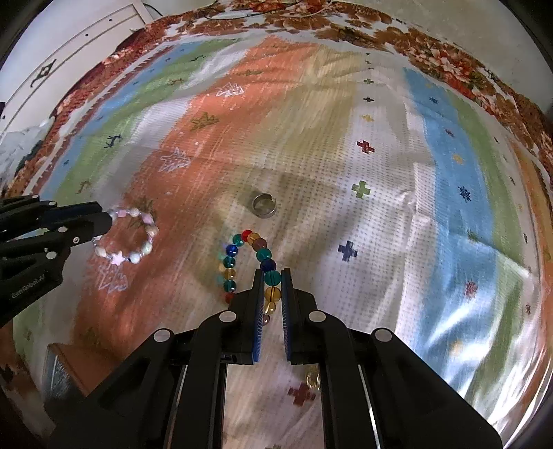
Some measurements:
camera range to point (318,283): 14.7cm
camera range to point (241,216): 17.1cm
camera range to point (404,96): 24.6cm
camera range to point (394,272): 14.7cm
